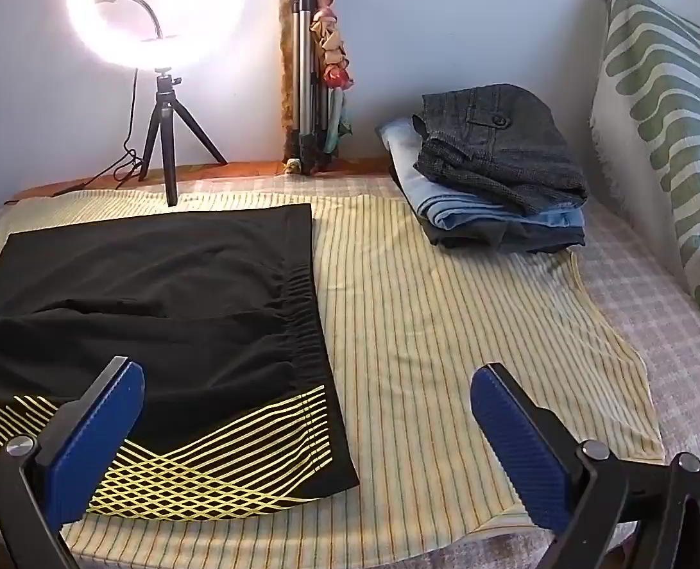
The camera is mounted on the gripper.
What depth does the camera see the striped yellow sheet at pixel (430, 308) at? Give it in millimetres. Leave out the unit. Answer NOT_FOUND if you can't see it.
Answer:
397
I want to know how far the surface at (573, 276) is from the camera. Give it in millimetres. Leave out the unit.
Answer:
441
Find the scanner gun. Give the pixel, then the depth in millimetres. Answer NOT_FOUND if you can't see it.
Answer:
NOT_FOUND
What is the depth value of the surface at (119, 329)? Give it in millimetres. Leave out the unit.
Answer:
333
